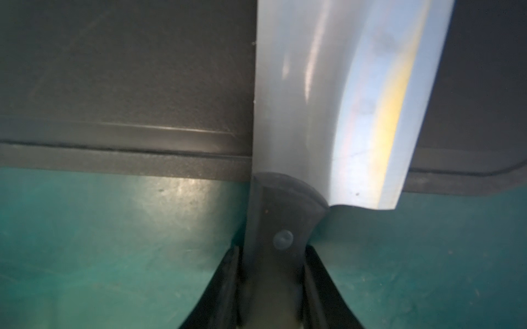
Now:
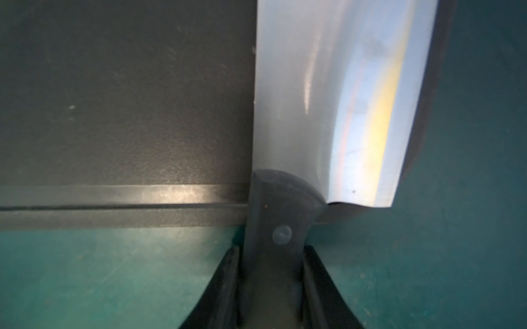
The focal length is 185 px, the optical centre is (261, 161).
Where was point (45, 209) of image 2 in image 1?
[192, 156]
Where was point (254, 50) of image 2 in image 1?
moved
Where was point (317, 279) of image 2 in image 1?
on the gripper
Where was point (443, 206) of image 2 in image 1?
out of view
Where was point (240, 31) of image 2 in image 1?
moved
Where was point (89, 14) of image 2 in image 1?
out of view
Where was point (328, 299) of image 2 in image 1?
on the gripper
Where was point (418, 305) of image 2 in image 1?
out of view
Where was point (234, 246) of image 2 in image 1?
on the gripper
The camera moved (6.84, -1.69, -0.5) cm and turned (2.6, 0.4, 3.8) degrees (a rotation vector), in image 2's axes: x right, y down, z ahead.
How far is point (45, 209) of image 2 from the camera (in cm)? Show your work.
Same point in image 1: (192, 156)
Lens distortion: small
Corrected for the turn = (192, 156) rotated by (-2.6, -0.4, -3.8) degrees = (191, 169)
Parallax in x = 191 − 45 = 146 px
Pixels from centre = 191 − 261 = -70 px
Depth = (focal length × move right − pixels from centre × move ahead) / parallax = (185 × 6.84 − (-70) × (-0.5)) / 146 = (1265.4 − 35) / 146 = 1230.4 / 146 = 8.4 cm
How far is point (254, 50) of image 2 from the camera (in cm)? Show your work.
Same point in image 1: it moved, so can't triangulate
Depth by eye ≈ 7.2 cm
